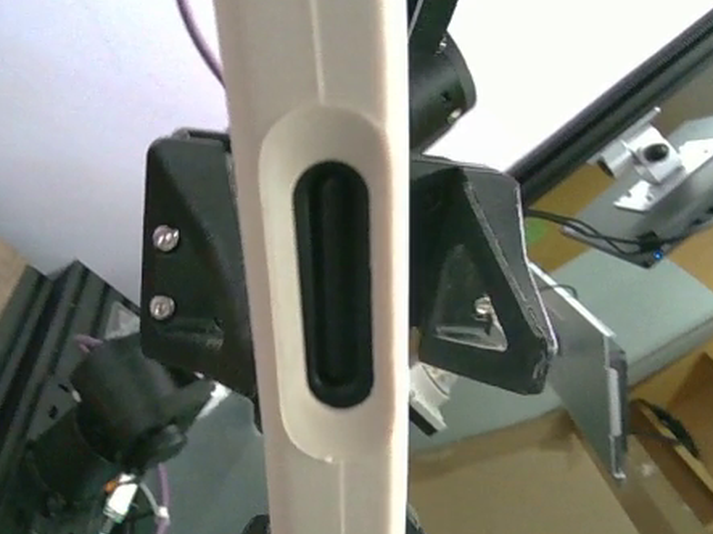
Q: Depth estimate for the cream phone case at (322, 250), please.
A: 2.0in.
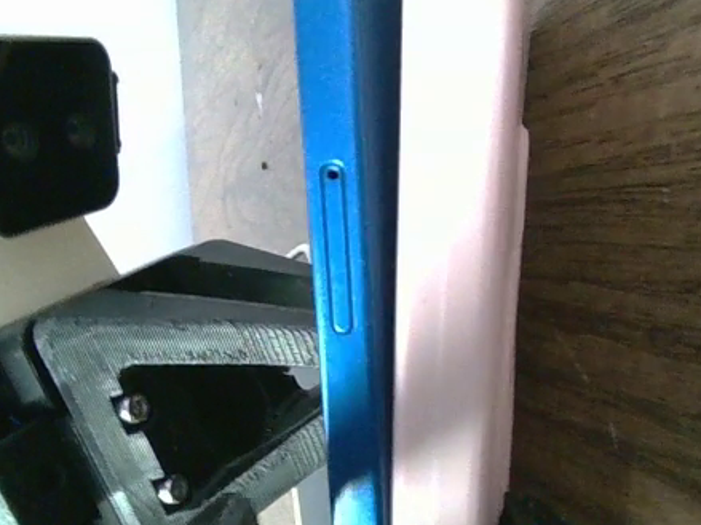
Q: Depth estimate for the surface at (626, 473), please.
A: 4.3in.
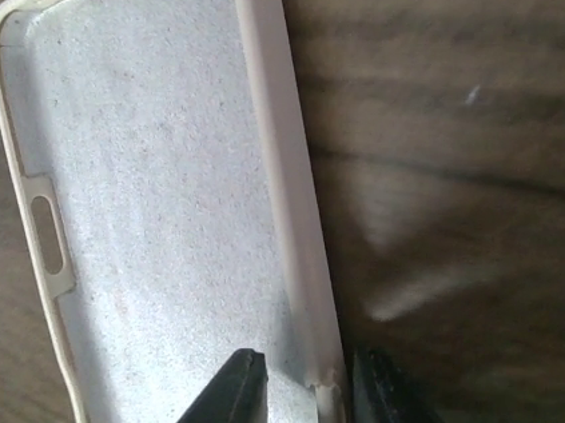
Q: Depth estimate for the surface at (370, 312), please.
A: 3.7in.
